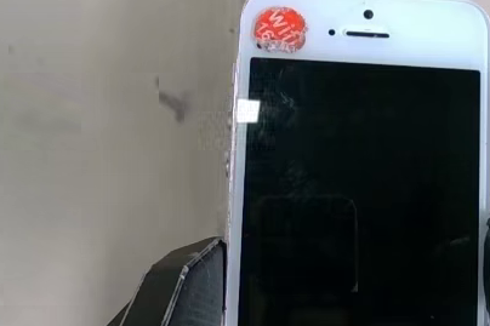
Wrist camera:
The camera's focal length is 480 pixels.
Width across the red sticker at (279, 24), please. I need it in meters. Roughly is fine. About 0.01 m.
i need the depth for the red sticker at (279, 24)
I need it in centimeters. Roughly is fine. 10 cm, roughly.
